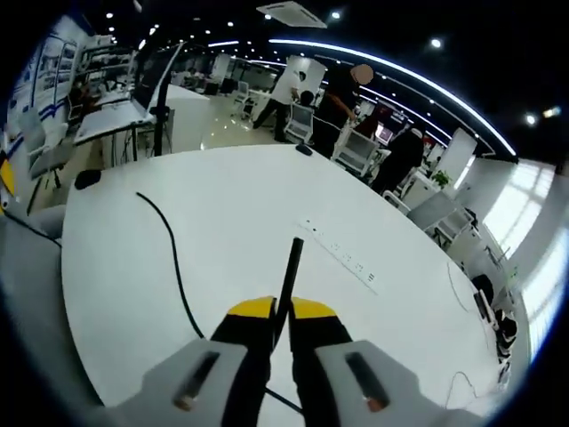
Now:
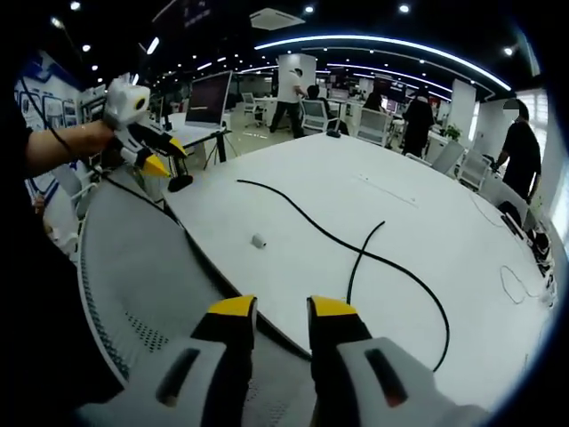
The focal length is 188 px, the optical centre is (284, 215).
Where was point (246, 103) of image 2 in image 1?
[240, 92]
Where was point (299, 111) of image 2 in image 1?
[287, 114]
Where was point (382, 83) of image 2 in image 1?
[383, 110]
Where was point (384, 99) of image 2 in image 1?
[380, 126]
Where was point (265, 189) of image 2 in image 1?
[157, 216]
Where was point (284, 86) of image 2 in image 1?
[281, 85]
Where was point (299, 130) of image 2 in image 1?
[281, 133]
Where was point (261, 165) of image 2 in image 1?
[182, 174]
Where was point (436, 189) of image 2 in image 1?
[410, 257]
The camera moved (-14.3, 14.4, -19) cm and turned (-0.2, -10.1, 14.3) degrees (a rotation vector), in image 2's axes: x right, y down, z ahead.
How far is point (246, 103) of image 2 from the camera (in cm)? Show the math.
Same point in image 1: (240, 92)
Lens distortion: too large to triangulate
Estimated depth ≈ 425.2 cm
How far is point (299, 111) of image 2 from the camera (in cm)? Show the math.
Same point in image 1: (287, 114)
Lens distortion: too large to triangulate
Estimated depth ≈ 342.6 cm
